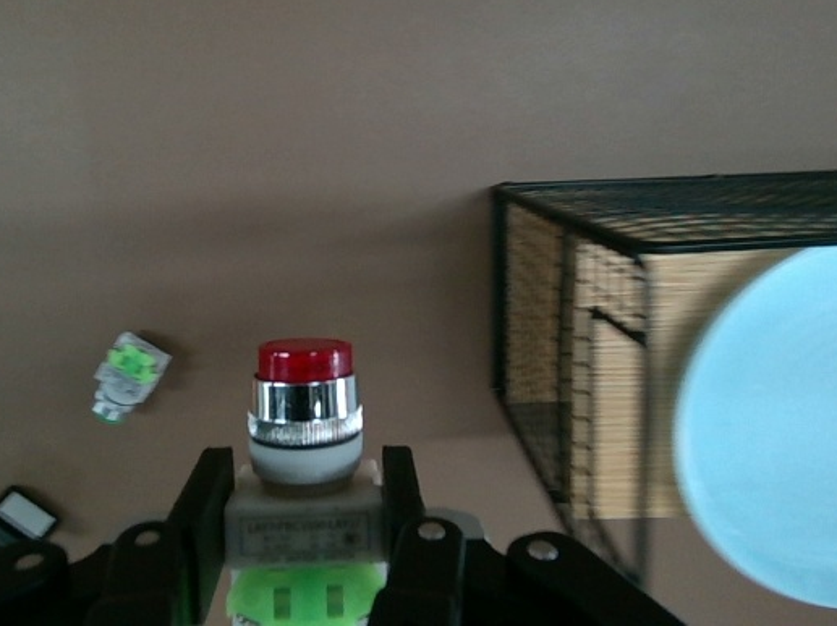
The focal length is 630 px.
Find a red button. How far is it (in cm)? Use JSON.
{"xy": [300, 359], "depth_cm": 14.7}
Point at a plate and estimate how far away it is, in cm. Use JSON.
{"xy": [768, 403], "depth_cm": 28.9}
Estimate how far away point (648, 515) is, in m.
0.290
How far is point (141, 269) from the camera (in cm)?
46.0
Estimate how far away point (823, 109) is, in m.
0.427
